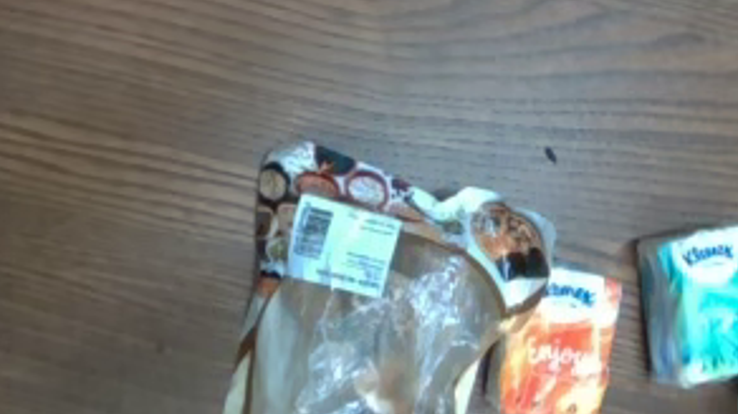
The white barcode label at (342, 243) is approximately 4.8 centimetres in width.
